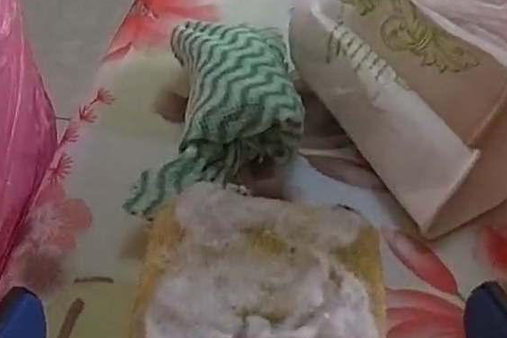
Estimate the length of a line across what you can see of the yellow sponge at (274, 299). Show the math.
True span ≈ 6.2 cm
Edge pixels: (140, 279), (385, 316)
Span in pixels = sqrt((385 - 140)^2 + (316 - 279)^2) = 248 px
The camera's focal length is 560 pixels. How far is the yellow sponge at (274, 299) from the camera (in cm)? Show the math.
Distance = focal length * true span / span in pixels = 560 * 6.2 / 248 = 14.0 cm
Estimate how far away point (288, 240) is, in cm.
14.6
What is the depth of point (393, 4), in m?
0.194
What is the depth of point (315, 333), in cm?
12.4
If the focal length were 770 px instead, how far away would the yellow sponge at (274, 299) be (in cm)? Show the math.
Distance = focal length * true span / span in pixels = 770 * 6.2 / 248 = 19.2 cm
